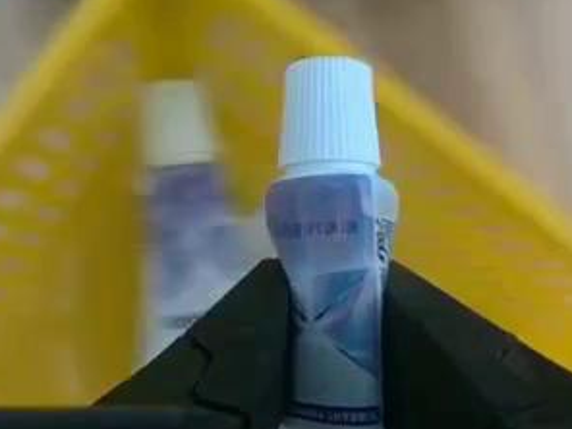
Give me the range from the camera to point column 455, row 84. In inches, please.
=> 7.2 inches or so.
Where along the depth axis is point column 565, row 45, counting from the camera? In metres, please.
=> That's 0.189 metres.
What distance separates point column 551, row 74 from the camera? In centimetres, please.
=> 18.8 centimetres or so.
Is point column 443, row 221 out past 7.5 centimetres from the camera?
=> yes
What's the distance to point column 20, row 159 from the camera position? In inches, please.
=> The depth is 4.4 inches.
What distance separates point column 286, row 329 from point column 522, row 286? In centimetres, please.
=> It's about 7.2 centimetres.
